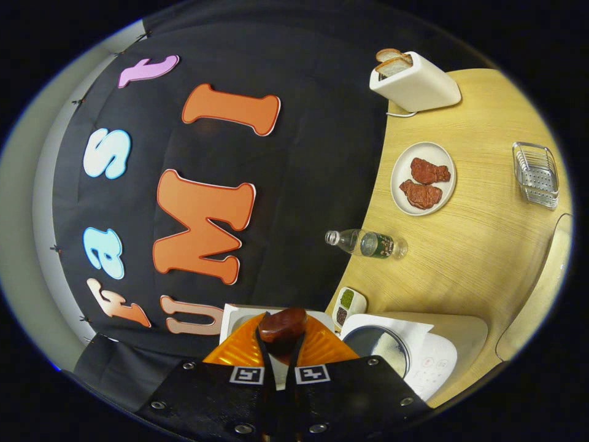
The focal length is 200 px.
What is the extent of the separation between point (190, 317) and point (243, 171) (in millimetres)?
641

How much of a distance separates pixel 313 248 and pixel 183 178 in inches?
18.53

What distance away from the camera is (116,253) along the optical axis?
1.506 ft

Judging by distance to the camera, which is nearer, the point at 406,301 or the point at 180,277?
the point at 406,301

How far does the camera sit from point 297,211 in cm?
59.1

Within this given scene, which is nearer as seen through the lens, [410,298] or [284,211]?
[410,298]

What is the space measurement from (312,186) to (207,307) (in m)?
0.60

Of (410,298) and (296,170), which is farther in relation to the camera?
(296,170)

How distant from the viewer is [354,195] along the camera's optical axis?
0.62 meters

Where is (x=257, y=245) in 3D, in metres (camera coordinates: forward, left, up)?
(0.589, 0.111, -0.084)

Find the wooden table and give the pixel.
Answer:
(472, 258)

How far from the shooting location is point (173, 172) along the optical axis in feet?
1.51

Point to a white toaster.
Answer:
(414, 80)

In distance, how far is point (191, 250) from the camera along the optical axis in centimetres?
53.5

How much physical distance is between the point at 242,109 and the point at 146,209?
437mm

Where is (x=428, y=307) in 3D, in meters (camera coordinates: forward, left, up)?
(0.316, -0.301, -0.208)

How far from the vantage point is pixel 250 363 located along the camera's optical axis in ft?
0.24

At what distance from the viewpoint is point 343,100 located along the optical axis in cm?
51.8

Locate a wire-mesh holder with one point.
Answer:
(535, 174)

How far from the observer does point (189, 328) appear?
1.986 feet

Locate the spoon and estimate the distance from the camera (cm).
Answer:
(281, 325), 10.1 cm
